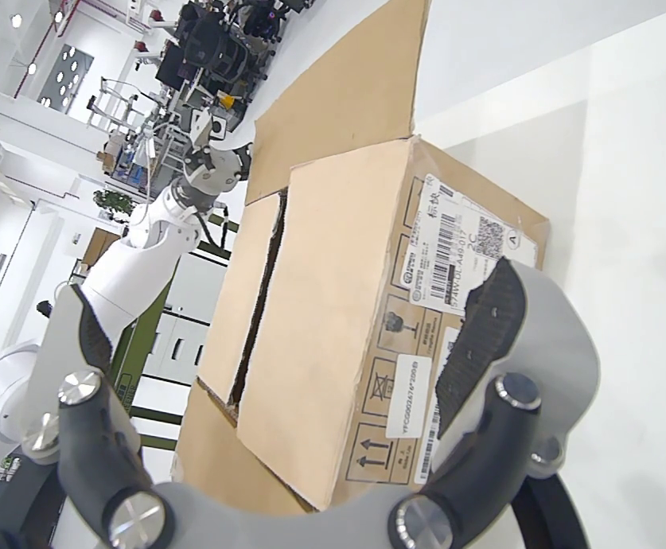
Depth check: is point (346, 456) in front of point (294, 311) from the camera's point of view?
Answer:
yes
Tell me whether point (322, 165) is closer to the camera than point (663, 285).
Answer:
no
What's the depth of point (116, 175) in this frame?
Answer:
4.704 m or so.
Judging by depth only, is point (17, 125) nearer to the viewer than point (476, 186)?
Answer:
no
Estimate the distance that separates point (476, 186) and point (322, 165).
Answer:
About 0.120 m.
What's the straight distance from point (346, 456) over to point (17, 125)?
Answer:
Around 6.081 m, point to point.
